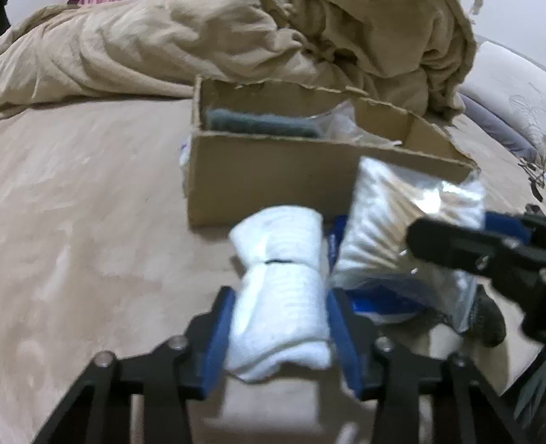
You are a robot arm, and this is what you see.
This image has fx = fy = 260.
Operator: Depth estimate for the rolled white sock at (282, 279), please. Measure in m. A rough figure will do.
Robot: 0.12 m
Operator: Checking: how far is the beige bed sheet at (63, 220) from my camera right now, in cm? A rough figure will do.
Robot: 14 cm
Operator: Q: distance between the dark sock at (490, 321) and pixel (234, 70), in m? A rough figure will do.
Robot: 0.42 m
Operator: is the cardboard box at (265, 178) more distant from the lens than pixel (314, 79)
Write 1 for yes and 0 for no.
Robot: 0
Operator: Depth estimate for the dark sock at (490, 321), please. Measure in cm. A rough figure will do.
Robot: 13 cm
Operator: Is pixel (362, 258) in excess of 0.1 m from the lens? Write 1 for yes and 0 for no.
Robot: 1
